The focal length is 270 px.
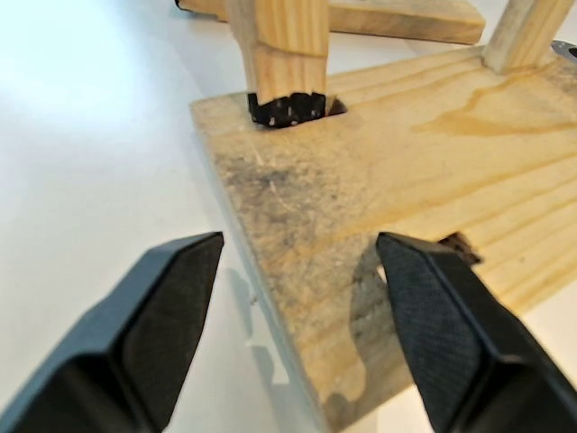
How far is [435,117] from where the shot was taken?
15.0 cm

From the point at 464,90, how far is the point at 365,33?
12.3 cm

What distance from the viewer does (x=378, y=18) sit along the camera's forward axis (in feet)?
0.76

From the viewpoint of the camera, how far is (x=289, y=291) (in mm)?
96

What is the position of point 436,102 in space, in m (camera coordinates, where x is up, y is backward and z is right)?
(0.073, -0.158, 0.083)

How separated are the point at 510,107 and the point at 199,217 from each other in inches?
7.47

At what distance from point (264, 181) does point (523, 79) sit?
19.9cm

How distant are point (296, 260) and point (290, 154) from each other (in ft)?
0.17

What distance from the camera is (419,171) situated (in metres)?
0.13

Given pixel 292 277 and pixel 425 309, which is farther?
pixel 292 277

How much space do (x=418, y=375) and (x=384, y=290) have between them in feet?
0.10

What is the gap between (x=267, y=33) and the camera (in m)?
0.12

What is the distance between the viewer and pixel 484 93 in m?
0.17

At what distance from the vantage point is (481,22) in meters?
0.23

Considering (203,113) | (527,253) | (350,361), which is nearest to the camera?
(350,361)

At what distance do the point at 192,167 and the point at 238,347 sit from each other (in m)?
0.09

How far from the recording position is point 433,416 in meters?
0.07

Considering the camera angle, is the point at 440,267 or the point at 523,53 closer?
the point at 440,267

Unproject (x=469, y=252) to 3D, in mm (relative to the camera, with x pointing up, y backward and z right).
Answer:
(-9, -109, 70)

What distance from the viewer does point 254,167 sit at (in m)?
0.12

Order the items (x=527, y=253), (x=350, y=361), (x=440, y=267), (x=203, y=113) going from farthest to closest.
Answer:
(x=203, y=113), (x=527, y=253), (x=350, y=361), (x=440, y=267)

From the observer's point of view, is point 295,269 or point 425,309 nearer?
point 425,309

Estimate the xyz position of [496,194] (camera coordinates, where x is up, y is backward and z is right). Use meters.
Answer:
(0.016, -0.125, 0.093)
